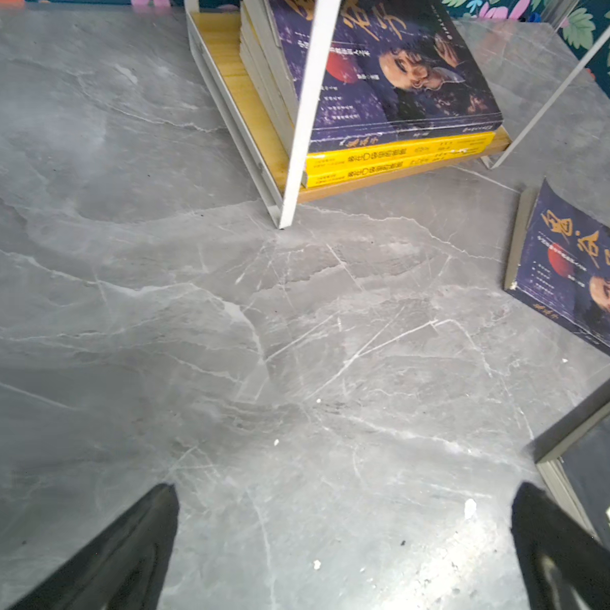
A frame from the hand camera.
[request] If the camera pans right, will the outermost navy book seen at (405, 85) drift toward the middle of the frame?
[reply] yes
[request] If this picture were projected onto a screen, which side would the outermost navy book be on for the audience in front: left or right?
[reply] right
